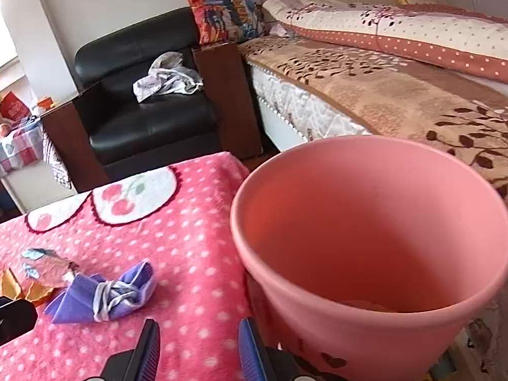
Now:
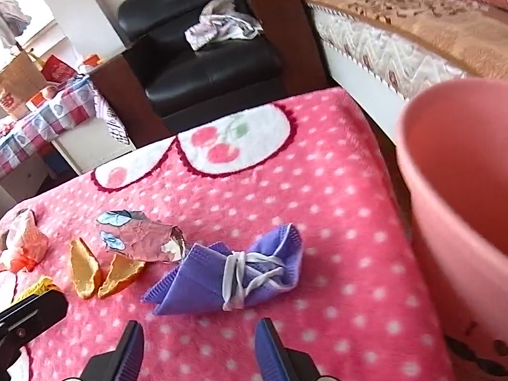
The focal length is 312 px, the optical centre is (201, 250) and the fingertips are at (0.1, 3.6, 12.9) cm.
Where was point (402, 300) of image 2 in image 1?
[214, 315]
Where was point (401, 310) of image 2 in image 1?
[212, 322]
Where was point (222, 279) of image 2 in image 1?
[94, 298]
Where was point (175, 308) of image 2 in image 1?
[64, 318]
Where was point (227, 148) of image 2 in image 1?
[126, 203]
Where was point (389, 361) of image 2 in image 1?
[197, 356]
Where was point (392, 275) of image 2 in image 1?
[211, 298]
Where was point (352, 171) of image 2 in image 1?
[207, 222]
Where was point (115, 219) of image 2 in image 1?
[33, 254]
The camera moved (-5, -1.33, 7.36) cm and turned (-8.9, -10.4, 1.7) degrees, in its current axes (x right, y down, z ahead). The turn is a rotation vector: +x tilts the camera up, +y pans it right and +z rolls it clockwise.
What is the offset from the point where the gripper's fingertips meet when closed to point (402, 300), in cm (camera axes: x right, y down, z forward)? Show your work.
In image 1: (214, 315)
Lens distortion: too large to triangulate
Depth ≈ 12.4 cm
Right of the camera ≈ 9.5 cm
Down from the camera ≈ 2.4 cm
From the fingertips = (right, down, depth) - fingertips = (9.5, 2.4, 12.4) - (0.1, 3.6, 12.9) = (9.4, -1.2, -0.5) cm
Is that point where the fingertips would close? no
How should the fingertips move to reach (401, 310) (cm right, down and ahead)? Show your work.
In image 1: (212, 322)
Lens distortion: too large to triangulate
Depth ≈ 12.2 cm
Right of the camera ≈ 9.4 cm
Down from the camera ≈ 2.8 cm
From the fingertips = (right, down, depth) - fingertips = (9.4, 2.8, 12.2) - (0.1, 3.6, 12.9) = (9.3, -0.8, -0.7) cm
Is that point where the fingertips would close? no
